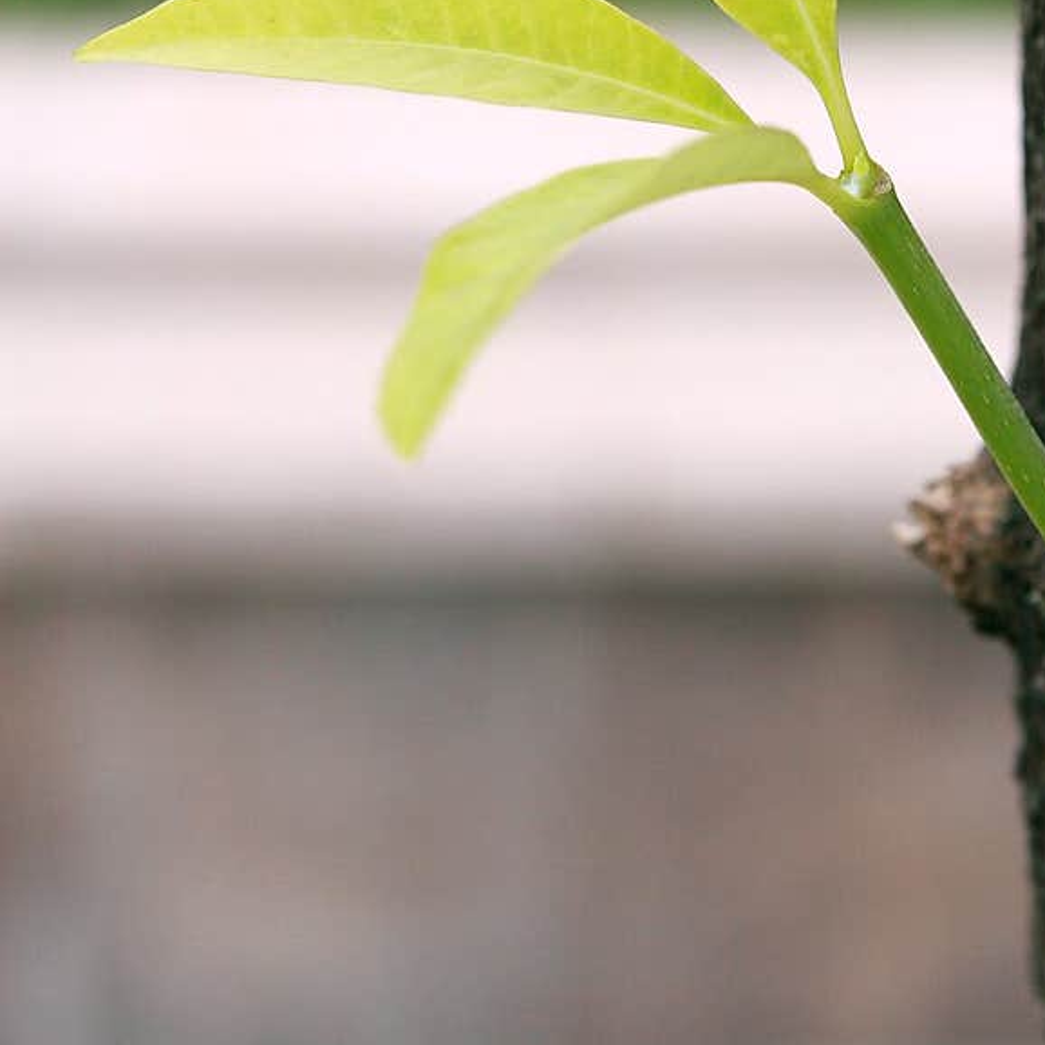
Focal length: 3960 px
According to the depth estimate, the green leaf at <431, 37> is 356 mm from the camera.
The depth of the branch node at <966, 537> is 437 mm.
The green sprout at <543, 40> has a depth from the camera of 357 mm.
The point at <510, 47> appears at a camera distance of 357 mm.
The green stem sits 370 mm from the camera.
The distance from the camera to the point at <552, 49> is 357 mm.
